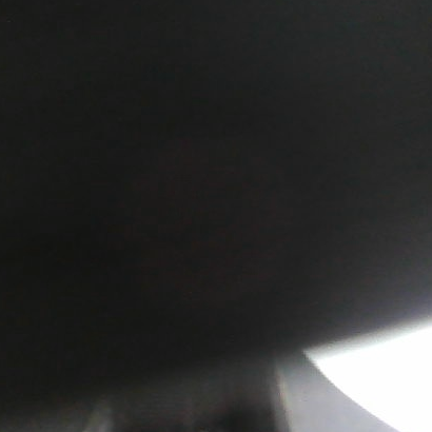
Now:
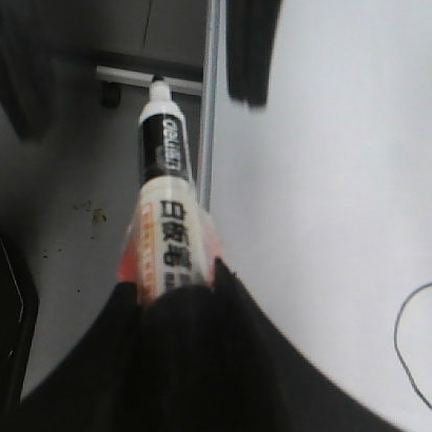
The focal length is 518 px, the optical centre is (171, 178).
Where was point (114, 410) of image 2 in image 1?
on the gripper
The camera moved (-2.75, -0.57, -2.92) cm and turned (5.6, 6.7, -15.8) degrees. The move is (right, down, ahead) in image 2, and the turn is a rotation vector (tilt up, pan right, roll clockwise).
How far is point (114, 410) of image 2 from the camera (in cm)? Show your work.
Match in image 1: it moves with the camera, so can't triangulate
Depth: about 8.0 cm
